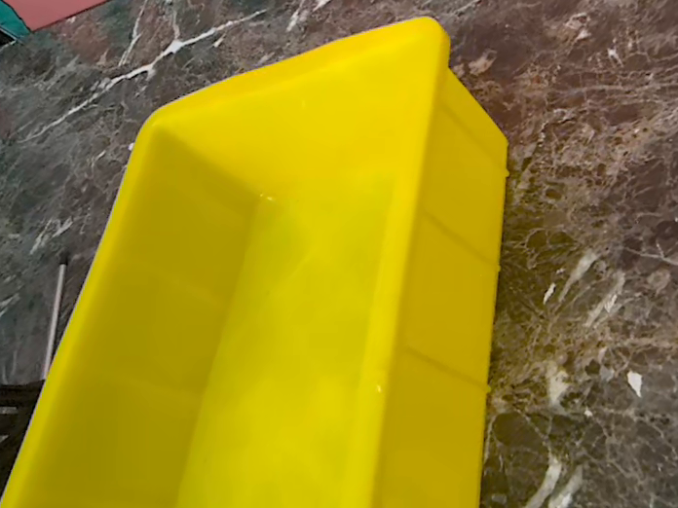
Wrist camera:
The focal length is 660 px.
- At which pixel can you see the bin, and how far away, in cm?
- (297, 284), 34 cm
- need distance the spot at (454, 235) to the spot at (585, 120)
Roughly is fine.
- around 9 cm
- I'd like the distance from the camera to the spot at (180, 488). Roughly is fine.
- around 34 cm
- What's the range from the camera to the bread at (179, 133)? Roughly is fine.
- I don't see the bread anywhere in the frame.
